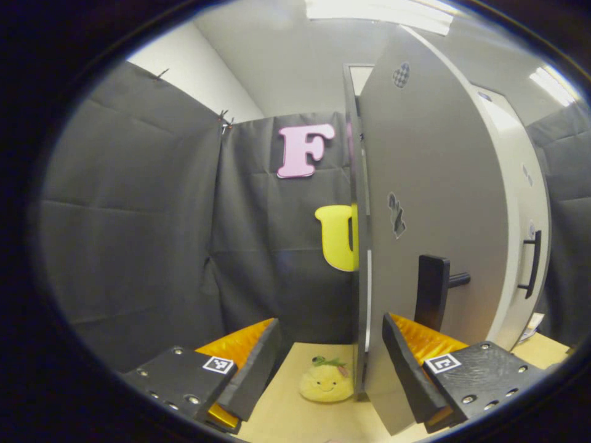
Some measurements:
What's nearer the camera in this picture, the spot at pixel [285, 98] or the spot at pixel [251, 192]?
The spot at pixel [251, 192]
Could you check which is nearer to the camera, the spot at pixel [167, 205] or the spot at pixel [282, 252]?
The spot at pixel [167, 205]
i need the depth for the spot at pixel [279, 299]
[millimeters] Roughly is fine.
905 millimetres
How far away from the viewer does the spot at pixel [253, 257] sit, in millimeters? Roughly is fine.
934 millimetres
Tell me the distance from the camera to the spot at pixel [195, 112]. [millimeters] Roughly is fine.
837 millimetres
